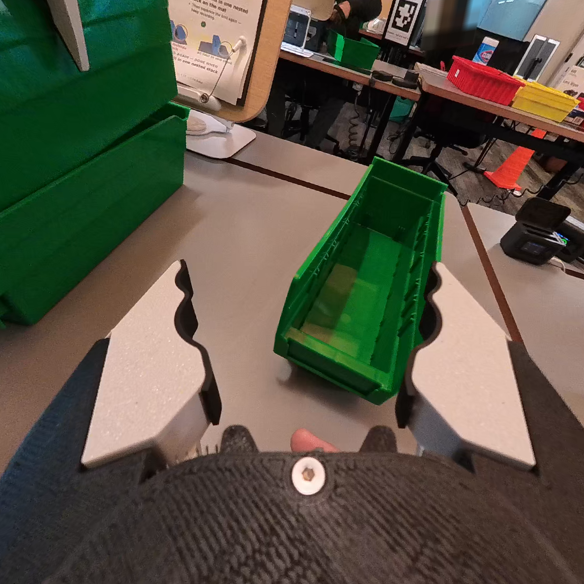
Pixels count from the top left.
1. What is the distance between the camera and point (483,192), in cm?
It's roughly 251.8 centimetres from the lens.
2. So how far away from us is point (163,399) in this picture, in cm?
6.9 centimetres.
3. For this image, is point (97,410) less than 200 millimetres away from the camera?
yep
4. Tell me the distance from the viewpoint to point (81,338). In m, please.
0.248 metres from the camera.
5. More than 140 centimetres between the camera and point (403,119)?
yep
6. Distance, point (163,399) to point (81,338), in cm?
About 22.9 centimetres apart.
